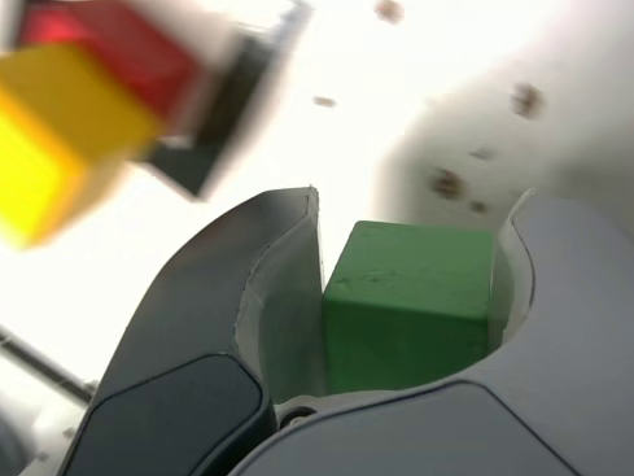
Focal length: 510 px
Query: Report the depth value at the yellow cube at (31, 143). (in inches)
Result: 5.2 in, roughly.
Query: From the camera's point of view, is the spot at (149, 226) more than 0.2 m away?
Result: Yes.
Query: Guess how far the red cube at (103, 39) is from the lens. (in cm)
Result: I'd estimate 16.3 cm.
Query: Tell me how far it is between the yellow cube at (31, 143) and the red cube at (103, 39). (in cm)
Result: About 5.0 cm.
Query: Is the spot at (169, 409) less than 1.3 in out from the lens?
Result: No.
